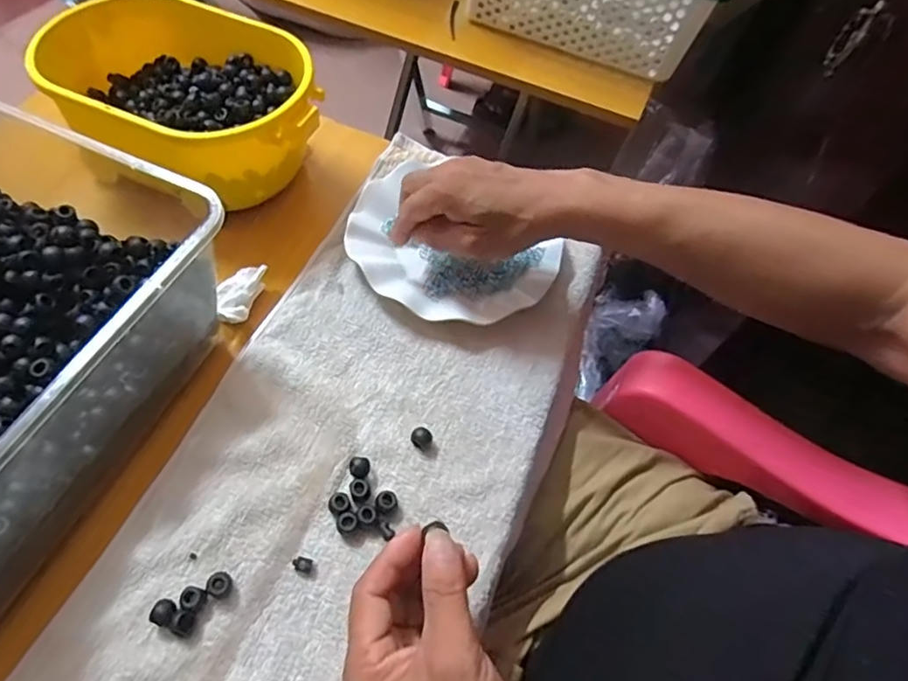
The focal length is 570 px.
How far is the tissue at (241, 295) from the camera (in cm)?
45.9
